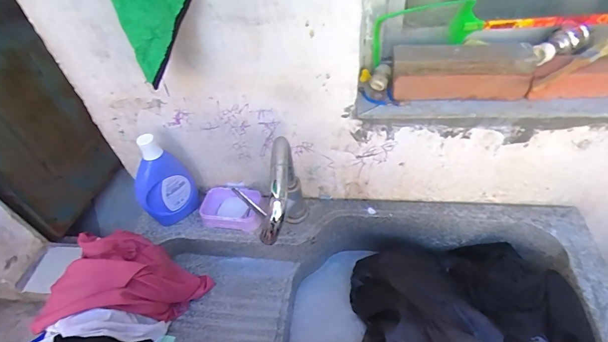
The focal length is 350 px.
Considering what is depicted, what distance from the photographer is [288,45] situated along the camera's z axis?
504mm

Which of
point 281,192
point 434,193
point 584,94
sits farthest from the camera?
point 434,193

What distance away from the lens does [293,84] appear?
0.553 meters

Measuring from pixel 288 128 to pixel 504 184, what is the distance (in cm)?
42.6

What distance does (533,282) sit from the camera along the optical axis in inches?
23.35

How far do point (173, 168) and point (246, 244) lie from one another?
0.210 metres

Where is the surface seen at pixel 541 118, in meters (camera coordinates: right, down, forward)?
(0.368, -0.081, 0.535)

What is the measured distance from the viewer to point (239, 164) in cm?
72.1

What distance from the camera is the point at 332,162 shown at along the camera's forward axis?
669mm

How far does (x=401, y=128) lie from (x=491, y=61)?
0.161 metres

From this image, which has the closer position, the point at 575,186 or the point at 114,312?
the point at 114,312

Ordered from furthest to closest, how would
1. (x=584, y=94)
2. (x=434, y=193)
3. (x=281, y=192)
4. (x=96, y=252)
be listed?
1. (x=434, y=193)
2. (x=96, y=252)
3. (x=584, y=94)
4. (x=281, y=192)

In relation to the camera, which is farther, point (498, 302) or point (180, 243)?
point (180, 243)

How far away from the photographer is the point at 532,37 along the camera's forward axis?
548 mm

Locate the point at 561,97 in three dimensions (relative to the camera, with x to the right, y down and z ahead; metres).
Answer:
(0.392, -0.111, 0.526)

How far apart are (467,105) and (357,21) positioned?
0.742ft

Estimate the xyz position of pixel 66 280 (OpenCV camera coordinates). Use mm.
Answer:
(-398, 183, 577)

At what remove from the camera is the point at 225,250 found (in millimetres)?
745

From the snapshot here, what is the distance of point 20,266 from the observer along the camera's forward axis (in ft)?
4.780

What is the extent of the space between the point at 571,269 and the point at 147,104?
80.9 cm

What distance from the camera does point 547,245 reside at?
65.1cm

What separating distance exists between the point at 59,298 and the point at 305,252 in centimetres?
42.9

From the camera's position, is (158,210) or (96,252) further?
(158,210)
